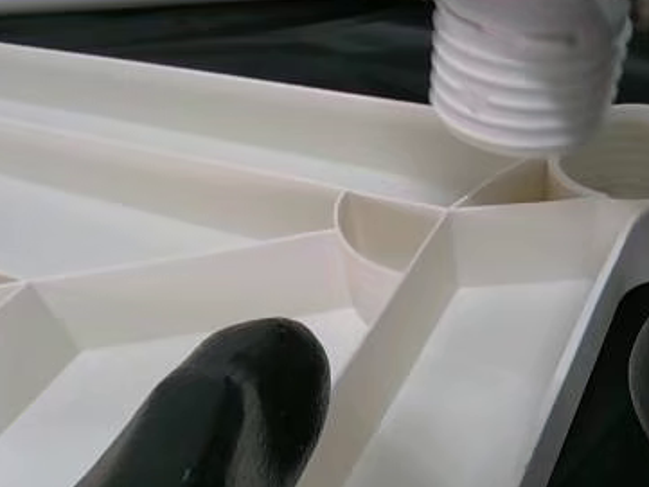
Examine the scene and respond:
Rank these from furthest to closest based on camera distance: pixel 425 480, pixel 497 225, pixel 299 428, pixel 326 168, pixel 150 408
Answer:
pixel 326 168
pixel 497 225
pixel 425 480
pixel 299 428
pixel 150 408

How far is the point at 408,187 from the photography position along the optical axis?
23.3 cm

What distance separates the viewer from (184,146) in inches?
11.57

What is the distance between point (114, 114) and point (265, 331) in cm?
24.8

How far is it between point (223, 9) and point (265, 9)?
0.03m

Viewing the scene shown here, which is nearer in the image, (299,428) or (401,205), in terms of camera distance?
(299,428)

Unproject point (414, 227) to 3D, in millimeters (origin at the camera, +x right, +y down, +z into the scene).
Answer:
(25, -4, 203)

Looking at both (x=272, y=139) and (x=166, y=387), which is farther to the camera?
(x=272, y=139)

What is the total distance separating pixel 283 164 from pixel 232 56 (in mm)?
152

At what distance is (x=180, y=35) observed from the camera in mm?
441

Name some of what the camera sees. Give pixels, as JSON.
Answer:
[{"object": "tabletop", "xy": [103, 272]}]

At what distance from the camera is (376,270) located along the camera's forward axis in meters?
0.20

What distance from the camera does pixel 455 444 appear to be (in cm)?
15.3

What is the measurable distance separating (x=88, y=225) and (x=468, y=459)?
0.17 metres

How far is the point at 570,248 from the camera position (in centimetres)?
19.0

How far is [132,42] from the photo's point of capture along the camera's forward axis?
448 millimetres

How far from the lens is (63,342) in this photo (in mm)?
211

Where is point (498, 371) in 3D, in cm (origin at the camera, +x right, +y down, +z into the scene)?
(4.2, 3.1, 17.1)
